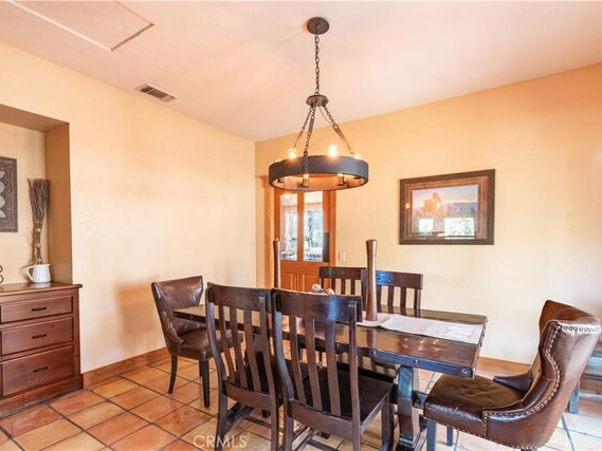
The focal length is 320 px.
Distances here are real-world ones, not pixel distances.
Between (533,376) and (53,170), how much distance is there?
405cm

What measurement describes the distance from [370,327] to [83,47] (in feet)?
9.93

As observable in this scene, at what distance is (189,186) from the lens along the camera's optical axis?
155 inches

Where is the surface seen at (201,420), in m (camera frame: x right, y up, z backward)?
(-0.74, -1.45, -2.33)

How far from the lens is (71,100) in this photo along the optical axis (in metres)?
2.83

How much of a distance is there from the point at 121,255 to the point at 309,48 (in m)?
2.64

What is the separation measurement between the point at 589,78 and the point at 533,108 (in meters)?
0.44

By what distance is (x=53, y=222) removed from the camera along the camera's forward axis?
2.98 meters

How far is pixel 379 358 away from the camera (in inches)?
63.6

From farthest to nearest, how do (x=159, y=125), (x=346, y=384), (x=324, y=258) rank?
(x=324, y=258), (x=159, y=125), (x=346, y=384)

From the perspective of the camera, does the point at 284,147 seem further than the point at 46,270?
Yes

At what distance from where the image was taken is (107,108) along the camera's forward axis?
10.1 ft

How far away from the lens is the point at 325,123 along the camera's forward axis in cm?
425

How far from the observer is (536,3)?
210 centimetres

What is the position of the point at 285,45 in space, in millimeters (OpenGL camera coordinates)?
(-125, 1400, -2472)

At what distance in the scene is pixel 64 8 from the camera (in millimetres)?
2043

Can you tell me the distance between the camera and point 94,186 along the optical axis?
299cm

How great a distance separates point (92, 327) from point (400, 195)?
351cm

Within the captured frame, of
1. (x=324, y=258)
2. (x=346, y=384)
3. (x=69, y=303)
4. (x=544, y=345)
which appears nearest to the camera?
(x=544, y=345)

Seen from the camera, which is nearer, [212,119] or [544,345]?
[544,345]

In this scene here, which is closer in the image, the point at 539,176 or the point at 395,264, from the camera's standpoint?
the point at 539,176

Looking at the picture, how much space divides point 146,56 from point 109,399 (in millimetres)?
2901

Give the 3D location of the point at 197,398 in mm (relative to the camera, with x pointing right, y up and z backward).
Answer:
(-876, -1463, -2657)
